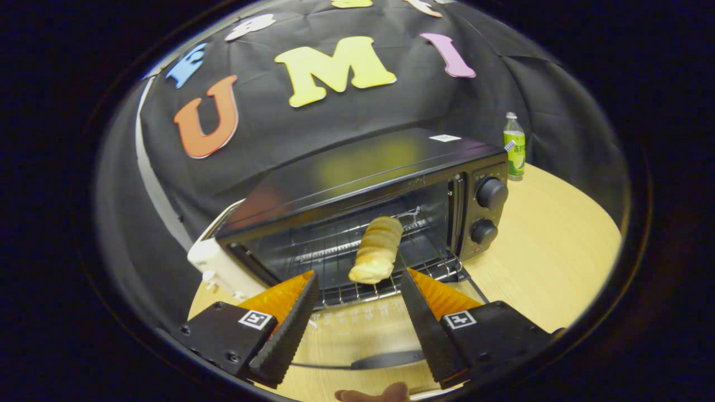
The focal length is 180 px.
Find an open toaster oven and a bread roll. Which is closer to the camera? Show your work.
Open toaster oven: at (357, 190), depth: about 13.1 cm
Bread roll: at (377, 249), depth: about 17.8 cm
Depths: 13.1 < 17.8
Closer to the camera: open toaster oven
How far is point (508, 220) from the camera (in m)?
0.26
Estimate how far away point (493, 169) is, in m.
0.14
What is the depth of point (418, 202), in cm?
28.0
